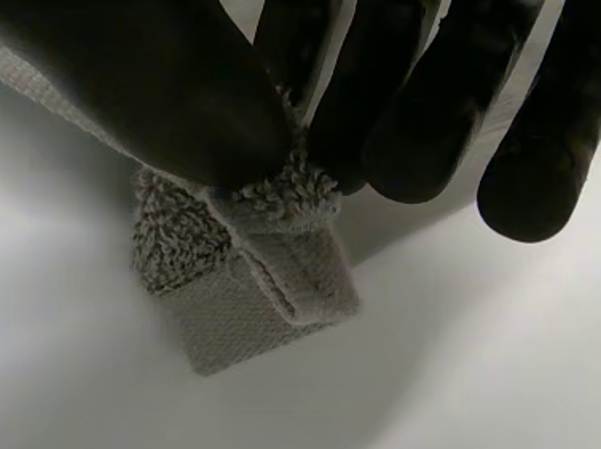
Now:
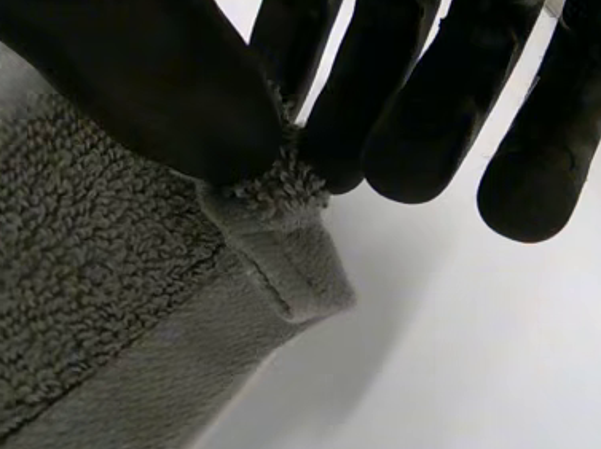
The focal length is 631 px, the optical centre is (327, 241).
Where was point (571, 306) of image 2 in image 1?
out of view
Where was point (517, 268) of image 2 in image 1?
out of view
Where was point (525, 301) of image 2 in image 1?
out of view
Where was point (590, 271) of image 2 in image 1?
out of view
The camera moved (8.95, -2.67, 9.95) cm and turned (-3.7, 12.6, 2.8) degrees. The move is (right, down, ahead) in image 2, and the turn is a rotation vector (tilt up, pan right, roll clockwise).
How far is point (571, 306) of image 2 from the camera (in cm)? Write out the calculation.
Match in image 1: out of view, so can't triangulate
Estimated depth ≈ 26.0 cm
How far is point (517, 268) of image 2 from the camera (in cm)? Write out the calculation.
Match in image 1: out of view, so can't triangulate
Estimated depth ≈ 25.2 cm
